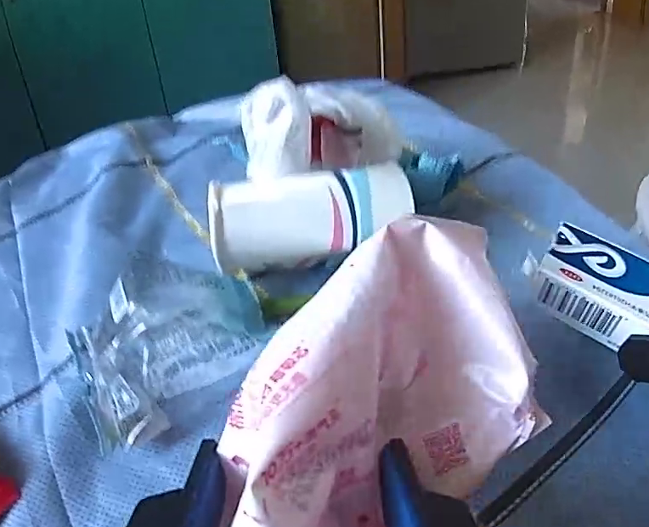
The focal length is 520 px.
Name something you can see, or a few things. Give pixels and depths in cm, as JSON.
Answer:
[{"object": "pink plastic bag", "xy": [372, 374], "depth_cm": 10.6}]

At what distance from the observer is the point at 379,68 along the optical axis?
1254 mm

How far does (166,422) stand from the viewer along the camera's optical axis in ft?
0.650

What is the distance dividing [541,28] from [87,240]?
10.421 ft

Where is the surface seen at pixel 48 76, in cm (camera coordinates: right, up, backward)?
(-83.8, 60.4, -138.9)

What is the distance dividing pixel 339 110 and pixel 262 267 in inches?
3.39

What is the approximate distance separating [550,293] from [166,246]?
213 millimetres

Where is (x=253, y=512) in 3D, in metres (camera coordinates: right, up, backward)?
(-0.013, -0.044, -0.085)

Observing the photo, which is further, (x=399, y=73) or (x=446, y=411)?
(x=399, y=73)

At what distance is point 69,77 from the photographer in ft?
4.683

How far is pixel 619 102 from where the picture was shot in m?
1.833

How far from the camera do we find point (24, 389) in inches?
8.46

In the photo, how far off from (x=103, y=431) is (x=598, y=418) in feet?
0.674

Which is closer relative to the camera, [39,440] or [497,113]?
[39,440]

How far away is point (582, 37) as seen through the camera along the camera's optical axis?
8.650ft

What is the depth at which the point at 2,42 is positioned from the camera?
1252 millimetres

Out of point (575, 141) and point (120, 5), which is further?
point (575, 141)

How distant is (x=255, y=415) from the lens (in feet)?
0.328
